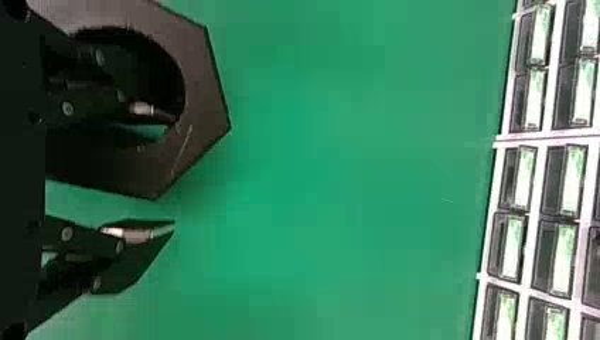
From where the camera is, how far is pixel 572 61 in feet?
1.069

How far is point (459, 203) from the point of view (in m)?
0.345

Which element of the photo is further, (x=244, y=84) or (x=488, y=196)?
(x=488, y=196)

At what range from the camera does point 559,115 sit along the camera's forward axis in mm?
328

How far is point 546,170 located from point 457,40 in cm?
17.1

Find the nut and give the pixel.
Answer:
[205,106]

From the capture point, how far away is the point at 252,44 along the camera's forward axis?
0.808 feet

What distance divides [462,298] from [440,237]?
0.085 meters

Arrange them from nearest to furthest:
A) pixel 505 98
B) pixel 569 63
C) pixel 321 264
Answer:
1. pixel 321 264
2. pixel 569 63
3. pixel 505 98

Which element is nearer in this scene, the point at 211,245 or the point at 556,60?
the point at 211,245

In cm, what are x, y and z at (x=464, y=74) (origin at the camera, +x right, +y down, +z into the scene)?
(18.6, -11.2, 34.5)

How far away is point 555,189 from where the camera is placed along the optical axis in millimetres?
314

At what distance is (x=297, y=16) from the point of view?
26.0cm

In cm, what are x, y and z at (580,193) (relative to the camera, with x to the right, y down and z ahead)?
(27.3, 2.0, 29.5)

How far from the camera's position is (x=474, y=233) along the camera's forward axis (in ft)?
1.179

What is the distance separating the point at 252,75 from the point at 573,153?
1.075 ft

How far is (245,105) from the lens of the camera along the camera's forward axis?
24.5 centimetres

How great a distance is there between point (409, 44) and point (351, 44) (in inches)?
2.76
